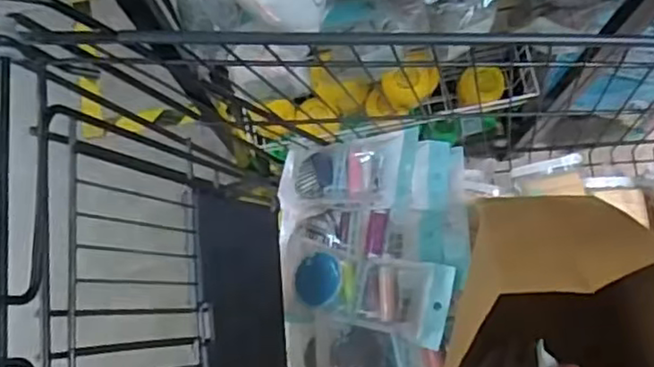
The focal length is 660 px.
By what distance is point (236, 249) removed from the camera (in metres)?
0.700

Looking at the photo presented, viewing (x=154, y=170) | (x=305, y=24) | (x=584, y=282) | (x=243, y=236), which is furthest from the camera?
(x=243, y=236)

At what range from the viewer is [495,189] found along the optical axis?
31.50 inches

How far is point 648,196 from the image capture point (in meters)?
0.765

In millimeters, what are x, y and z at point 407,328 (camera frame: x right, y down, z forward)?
(90, 161, 733)

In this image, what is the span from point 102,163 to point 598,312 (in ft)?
1.529

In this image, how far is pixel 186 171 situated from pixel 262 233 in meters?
0.125

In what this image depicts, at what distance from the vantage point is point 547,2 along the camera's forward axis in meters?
0.702

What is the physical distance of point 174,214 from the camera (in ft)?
2.130

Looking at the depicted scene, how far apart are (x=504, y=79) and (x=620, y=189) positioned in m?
0.281

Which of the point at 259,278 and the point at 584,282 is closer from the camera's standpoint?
the point at 584,282

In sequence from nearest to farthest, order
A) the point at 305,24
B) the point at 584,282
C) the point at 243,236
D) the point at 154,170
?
1. the point at 584,282
2. the point at 305,24
3. the point at 154,170
4. the point at 243,236

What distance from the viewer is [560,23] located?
28.15 inches

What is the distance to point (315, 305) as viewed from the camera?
76.9cm

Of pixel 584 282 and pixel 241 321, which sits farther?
pixel 241 321

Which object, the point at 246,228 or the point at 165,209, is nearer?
the point at 165,209

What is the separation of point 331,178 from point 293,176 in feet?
0.232

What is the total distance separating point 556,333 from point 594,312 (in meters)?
0.039

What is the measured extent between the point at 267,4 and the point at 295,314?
0.390m

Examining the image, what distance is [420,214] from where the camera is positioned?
30.17 inches

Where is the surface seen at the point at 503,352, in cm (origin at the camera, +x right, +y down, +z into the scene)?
(16.1, 15.5, 60.0)

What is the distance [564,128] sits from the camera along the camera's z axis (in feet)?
4.508

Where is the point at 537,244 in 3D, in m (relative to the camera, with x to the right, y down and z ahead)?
(0.177, 0.051, 0.550)
